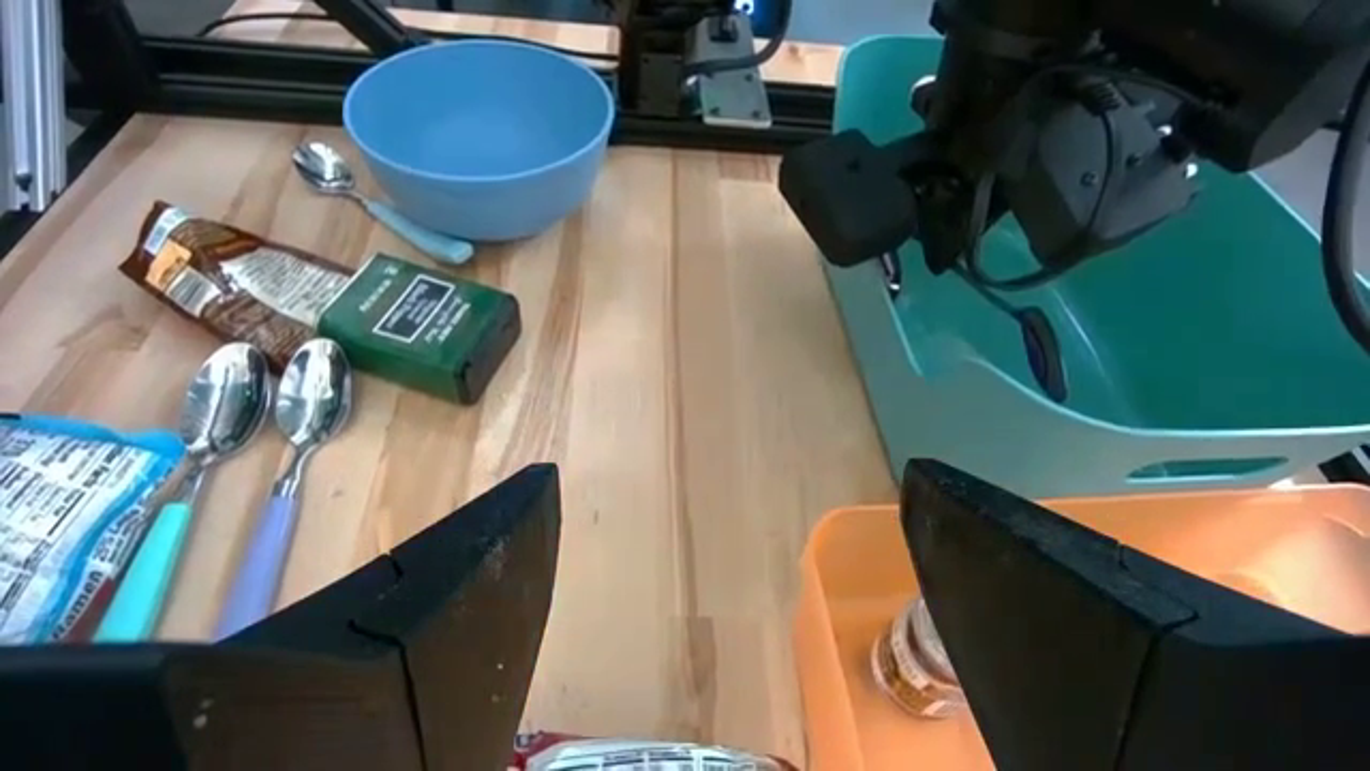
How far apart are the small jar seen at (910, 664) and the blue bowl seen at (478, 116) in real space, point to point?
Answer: ~15.9 inches
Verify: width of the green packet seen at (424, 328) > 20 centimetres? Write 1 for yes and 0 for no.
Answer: 0
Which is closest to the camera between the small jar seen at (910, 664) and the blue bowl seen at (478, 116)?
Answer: the small jar
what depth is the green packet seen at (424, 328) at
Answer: ~13.5 inches
